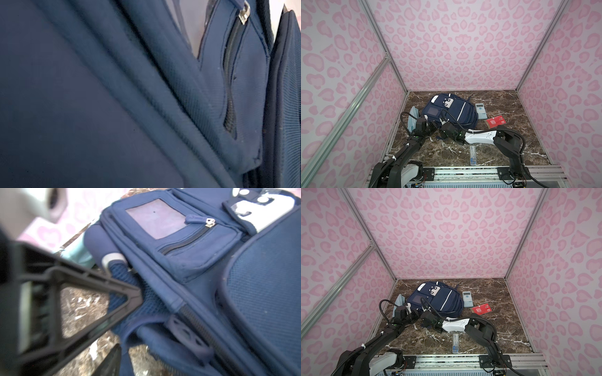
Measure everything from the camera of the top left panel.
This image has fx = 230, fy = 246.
Find the real distance, not the image one, between the spot at pixel (115, 26) and the spot at pixel (252, 86).
A. 16 cm
B. 11 cm
B
Distance of the spot at pixel (145, 48) relative to the spot at pixel (243, 11)?
A. 7 cm
B. 16 cm
C. 11 cm
D. 5 cm
C
How far from the camera would you say the spot at pixel (255, 49) is?
A. 16 cm
B. 11 cm
A
Which has more distance from the camera: the spot at pixel (243, 11) or the spot at pixel (115, 26)?
A. the spot at pixel (115, 26)
B. the spot at pixel (243, 11)
B
